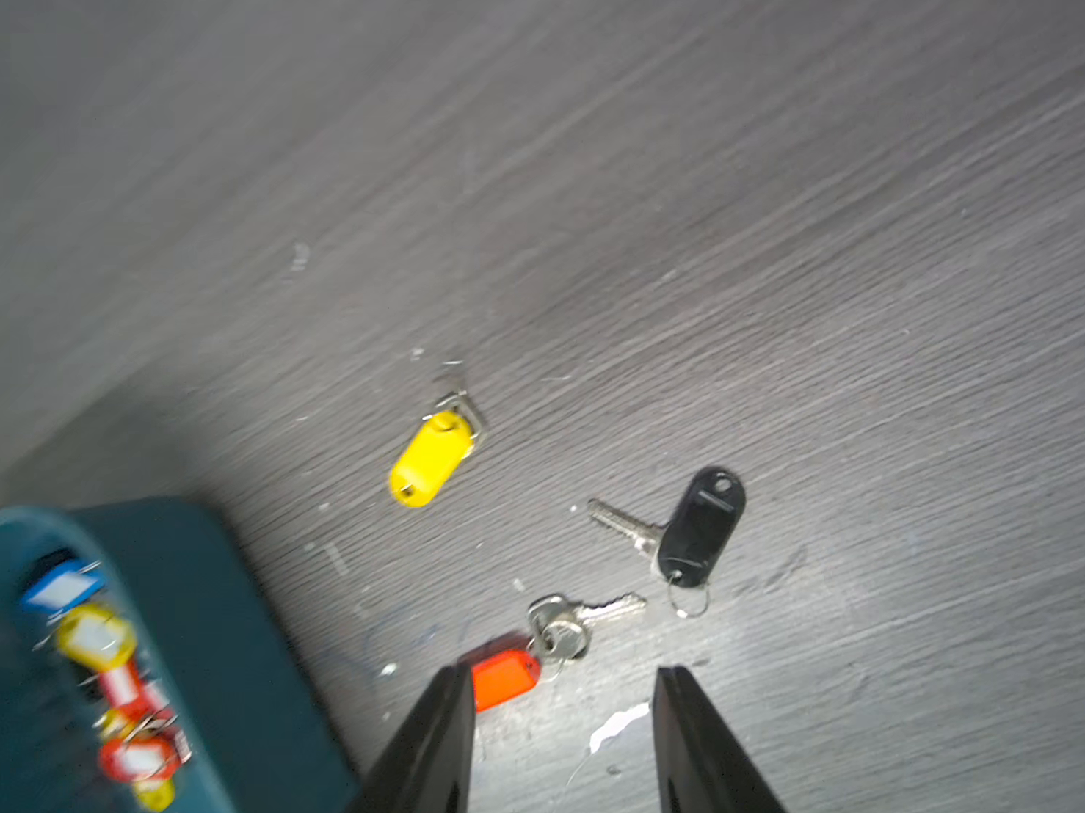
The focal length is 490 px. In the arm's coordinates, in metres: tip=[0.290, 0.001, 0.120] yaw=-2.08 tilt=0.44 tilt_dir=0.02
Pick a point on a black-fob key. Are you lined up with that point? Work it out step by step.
Black-fob key: pixel (697, 530)
Going straight down, the gripper lands at: (646, 509)
Error right in the image ≈ 0.021 m
Error up in the image ≈ -0.005 m
Image right, in the arm's axes = (cos(yaw), sin(yaw)) = (cos(-2.08), sin(-2.08)) = (-0.487, -0.873)
Image up, in the arm's axes = (-sin(yaw), cos(yaw)) = (0.873, -0.487)
Move = error right · image right + error up · image up = 0.021 · (-0.487, -0.873) + (-0.005) · (0.873, -0.487) = (-0.015, -0.016) m
Target = tip + move = (0.290, 0.001) + (-0.015, -0.016) = (0.275, -0.015) m
Length of the move = √((-0.015)² + (-0.016)²) = 0.022 m
Lined up (within 0.02 m)? 0.022 ≥ 0.02, so no
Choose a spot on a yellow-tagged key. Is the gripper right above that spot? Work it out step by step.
Yellow-tagged key: pixel (453, 430)
Going straight down, the gripper lands at: (646, 509)
Error right in the image ≈ -0.085 m
Error up in the image ≈ 0.031 m
Image right, in the arm's axes = (cos(yaw), sin(yaw)) = (cos(-2.08), sin(-2.08)) = (-0.487, -0.873)
Image up, in the arm's axes = (-sin(yaw), cos(yaw)) = (0.873, -0.487)
Move = error right · image right + error up · image up = -0.085 · (-0.487, -0.873) + 0.031 · (0.873, -0.487) = (0.068, 0.059) m
Target = tip + move = (0.290, 0.001) + (0.068, 0.059) = (0.358, 0.060) m
Length of the move = √(0.068² + 0.059²) = 0.090 m
Lined up (within 0.02 m)? 0.090 ≥ 0.02, so no
